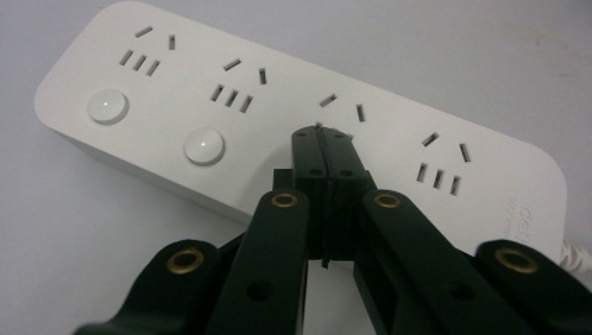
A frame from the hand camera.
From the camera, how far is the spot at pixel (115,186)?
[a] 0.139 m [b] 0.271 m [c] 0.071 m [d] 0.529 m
a
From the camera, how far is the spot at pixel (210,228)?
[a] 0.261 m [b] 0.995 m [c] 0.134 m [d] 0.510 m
c
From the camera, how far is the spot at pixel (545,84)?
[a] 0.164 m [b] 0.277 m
a
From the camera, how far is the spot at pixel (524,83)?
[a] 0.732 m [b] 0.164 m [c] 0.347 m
b
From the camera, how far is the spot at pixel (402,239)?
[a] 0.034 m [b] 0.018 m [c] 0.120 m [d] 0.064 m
d
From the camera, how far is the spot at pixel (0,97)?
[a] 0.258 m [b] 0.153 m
b
